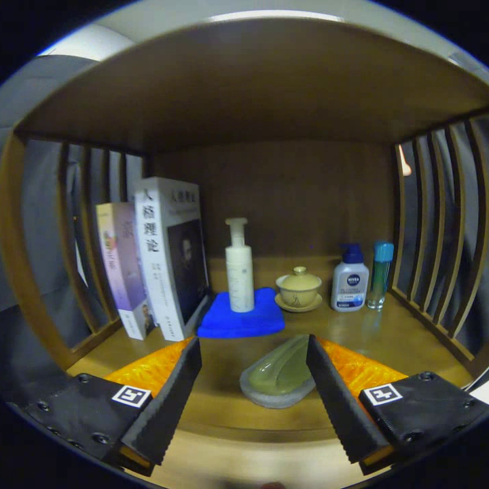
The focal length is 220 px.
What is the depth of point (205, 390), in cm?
20.1
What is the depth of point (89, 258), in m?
0.270
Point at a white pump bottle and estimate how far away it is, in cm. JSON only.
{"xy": [238, 252], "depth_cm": 34.5}
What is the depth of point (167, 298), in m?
0.280
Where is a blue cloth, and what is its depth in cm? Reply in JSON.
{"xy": [226, 323], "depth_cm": 31.6}
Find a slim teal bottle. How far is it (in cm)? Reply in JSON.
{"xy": [383, 248], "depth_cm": 32.7}
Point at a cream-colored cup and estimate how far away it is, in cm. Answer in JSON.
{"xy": [298, 286], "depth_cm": 35.7}
